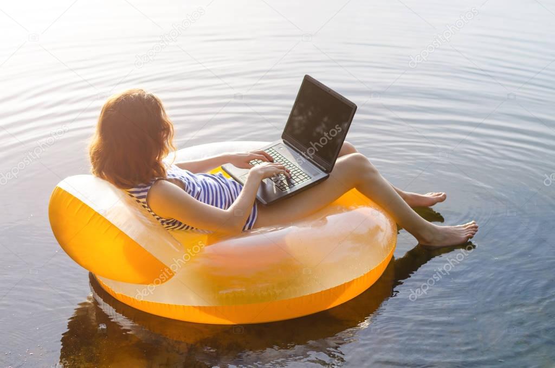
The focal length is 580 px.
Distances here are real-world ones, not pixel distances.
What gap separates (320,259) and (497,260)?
3.54 ft

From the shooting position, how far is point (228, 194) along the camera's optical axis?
9.09ft

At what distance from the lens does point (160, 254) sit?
257 cm

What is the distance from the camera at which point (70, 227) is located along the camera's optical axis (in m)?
2.62

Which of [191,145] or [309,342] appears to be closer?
[309,342]

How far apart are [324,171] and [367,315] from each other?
2.40 ft

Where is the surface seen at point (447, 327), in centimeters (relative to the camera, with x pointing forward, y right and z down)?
(265, 78, 66)

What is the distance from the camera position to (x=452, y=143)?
4.56 meters

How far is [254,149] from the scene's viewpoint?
11.0ft

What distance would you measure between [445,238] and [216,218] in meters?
1.43

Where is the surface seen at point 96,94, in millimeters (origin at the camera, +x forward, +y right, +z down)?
(5820, -1818, -897)

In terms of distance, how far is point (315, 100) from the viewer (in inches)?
119

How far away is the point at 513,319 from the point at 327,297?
87cm

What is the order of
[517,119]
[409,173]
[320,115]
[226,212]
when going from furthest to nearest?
[517,119] → [409,173] → [320,115] → [226,212]

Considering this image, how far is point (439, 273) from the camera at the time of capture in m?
3.06

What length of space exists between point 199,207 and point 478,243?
67.1 inches

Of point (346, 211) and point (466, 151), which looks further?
point (466, 151)

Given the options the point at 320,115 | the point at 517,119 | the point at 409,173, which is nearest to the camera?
the point at 320,115

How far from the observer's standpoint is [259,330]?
8.79 feet

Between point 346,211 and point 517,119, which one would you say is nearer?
point 346,211

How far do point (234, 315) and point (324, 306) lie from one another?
1.43 ft

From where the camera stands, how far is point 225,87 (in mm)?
5957

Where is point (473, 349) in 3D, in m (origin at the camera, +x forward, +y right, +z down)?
(2.51, 0.85, 0.72)
